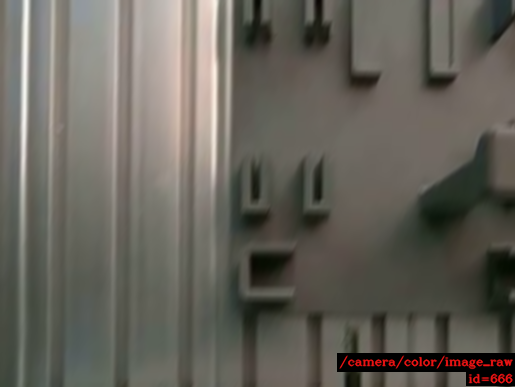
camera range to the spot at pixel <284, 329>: 409 mm
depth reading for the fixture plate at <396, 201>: 412 mm
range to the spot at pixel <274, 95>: 424 mm
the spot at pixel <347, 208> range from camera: 413 mm
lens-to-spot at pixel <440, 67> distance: 410 mm
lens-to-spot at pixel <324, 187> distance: 394 mm
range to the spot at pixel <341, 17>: 427 mm
